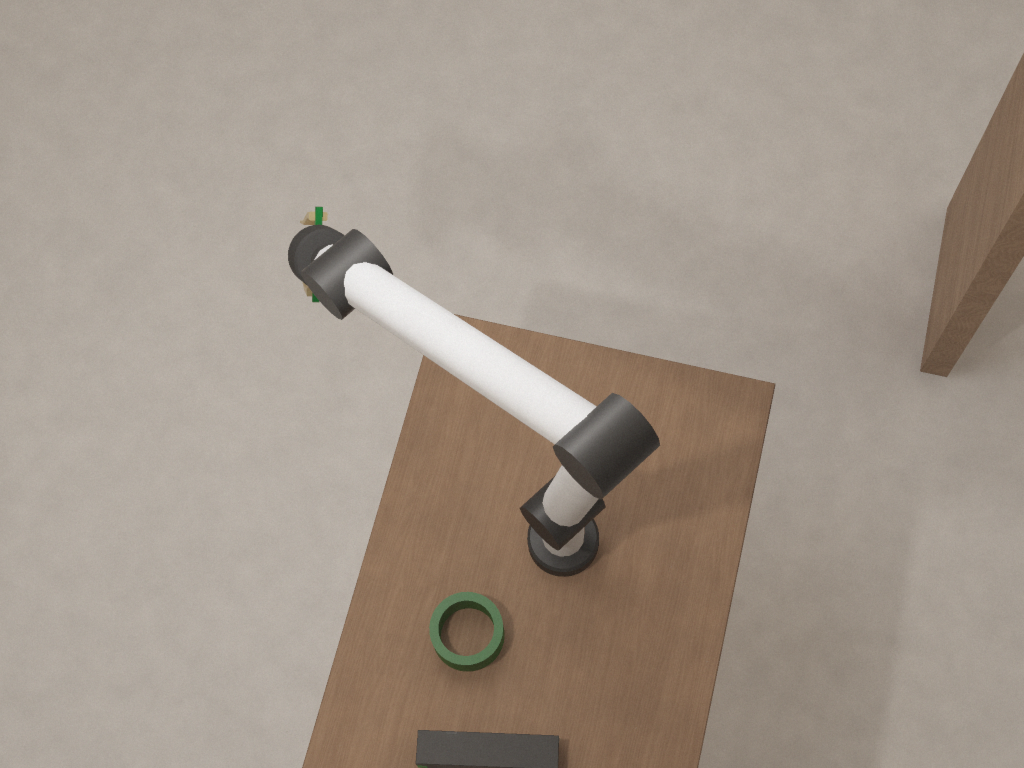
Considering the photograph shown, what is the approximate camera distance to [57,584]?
288.2 cm

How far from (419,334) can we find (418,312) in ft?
0.091

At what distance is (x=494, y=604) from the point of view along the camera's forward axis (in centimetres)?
204.2

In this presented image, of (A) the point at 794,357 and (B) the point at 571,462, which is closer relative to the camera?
(B) the point at 571,462

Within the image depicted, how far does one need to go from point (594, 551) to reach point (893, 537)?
990 millimetres

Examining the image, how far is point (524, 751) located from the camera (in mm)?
1979

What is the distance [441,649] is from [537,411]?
1.814 feet

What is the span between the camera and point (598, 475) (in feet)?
5.018

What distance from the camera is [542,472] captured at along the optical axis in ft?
7.084

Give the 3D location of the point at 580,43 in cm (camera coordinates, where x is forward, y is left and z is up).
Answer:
(328.5, -15.0, 74.7)

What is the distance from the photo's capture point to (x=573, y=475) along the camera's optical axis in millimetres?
1590

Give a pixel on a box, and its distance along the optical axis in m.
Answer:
(485, 750), 1.981 m

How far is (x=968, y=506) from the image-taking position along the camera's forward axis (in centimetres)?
287.2

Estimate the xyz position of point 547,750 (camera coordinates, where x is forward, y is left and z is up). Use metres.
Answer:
(1.978, -0.047, -0.484)

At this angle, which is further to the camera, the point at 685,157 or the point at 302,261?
the point at 685,157

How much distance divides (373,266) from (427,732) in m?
0.638

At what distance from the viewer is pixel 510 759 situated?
1976mm

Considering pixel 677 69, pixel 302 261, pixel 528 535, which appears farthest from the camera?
pixel 677 69
